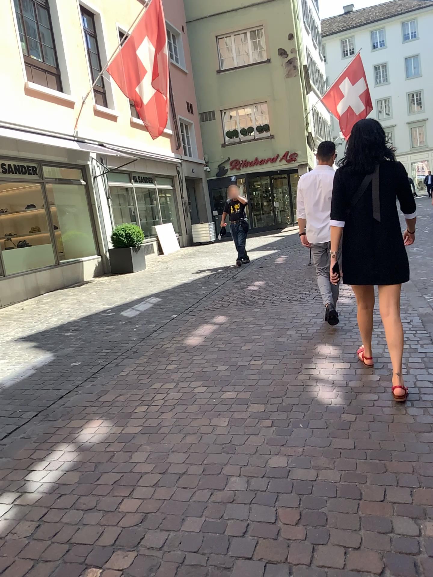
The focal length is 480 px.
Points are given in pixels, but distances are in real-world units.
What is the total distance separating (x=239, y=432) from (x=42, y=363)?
8.81 ft

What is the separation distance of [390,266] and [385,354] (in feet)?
2.94

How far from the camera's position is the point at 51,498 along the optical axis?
92.1 inches

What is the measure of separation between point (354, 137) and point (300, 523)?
2.18 meters

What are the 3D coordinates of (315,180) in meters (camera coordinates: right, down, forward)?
(0.92, -0.99, 4.49)

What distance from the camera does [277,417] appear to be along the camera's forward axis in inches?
114

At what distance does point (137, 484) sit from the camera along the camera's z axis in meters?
2.35

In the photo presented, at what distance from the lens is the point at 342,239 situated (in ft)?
10.1

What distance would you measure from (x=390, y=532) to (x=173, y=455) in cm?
117

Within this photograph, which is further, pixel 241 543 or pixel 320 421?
pixel 320 421

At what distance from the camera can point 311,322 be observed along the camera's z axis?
4926 millimetres

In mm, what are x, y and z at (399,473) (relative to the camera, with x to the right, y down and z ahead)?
(831, 853, 2201)

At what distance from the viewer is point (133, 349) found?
4.80 m

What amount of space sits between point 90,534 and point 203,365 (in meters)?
2.09

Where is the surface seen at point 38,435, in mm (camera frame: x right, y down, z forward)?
(-1156, 958, 3109)

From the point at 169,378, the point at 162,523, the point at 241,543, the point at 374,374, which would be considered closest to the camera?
the point at 241,543

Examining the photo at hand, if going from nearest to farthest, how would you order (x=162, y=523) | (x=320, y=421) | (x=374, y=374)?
1. (x=162, y=523)
2. (x=320, y=421)
3. (x=374, y=374)

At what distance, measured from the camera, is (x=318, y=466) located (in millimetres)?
2312

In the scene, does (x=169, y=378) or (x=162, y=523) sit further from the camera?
(x=169, y=378)

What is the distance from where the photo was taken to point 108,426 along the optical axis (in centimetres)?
308

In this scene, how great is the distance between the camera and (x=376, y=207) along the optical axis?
2951mm

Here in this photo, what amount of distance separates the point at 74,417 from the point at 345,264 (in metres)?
2.10
